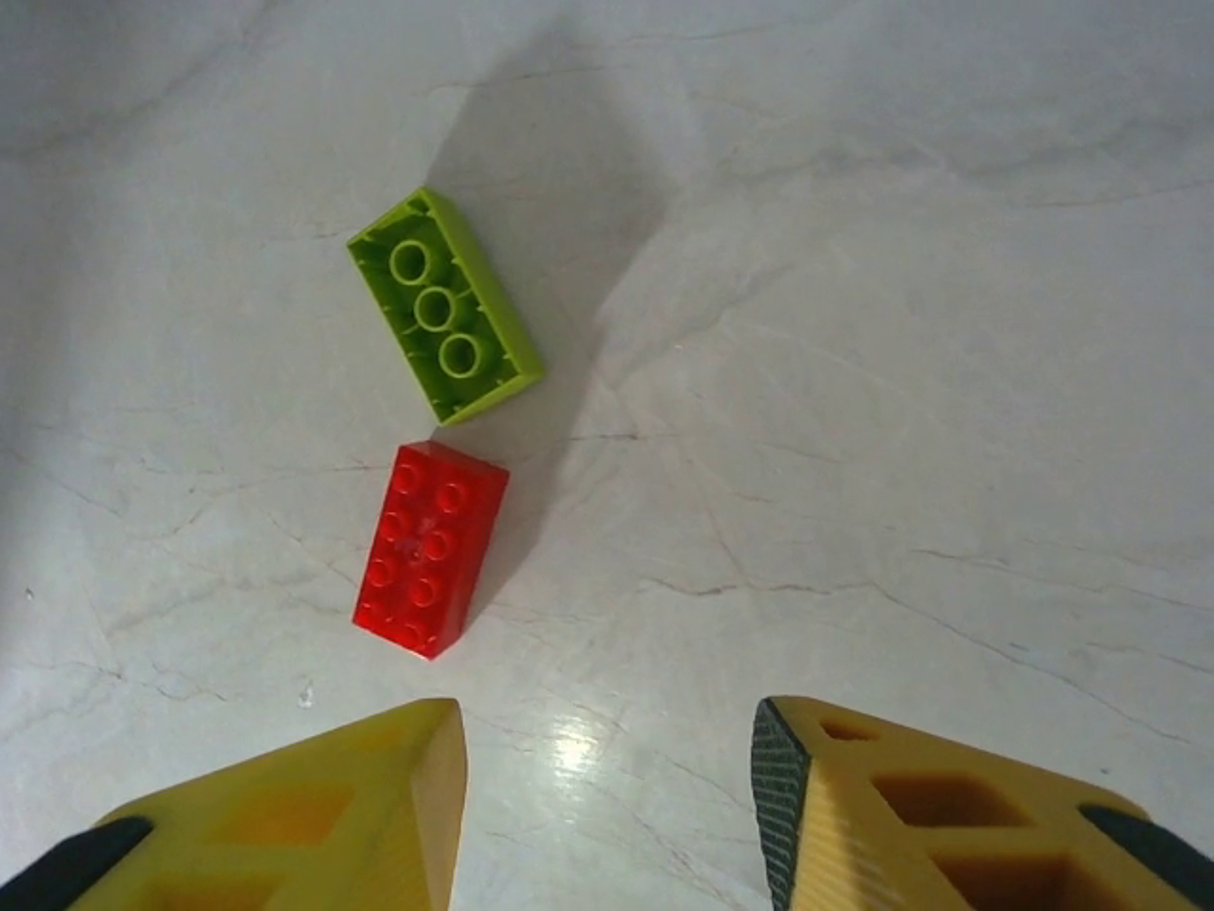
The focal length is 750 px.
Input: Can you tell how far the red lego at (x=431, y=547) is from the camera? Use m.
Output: 0.228 meters.
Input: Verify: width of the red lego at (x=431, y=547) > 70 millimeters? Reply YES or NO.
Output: NO.
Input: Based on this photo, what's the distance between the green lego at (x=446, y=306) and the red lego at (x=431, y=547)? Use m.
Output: 0.074 meters.
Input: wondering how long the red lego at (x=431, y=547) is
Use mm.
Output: 64 millimeters.
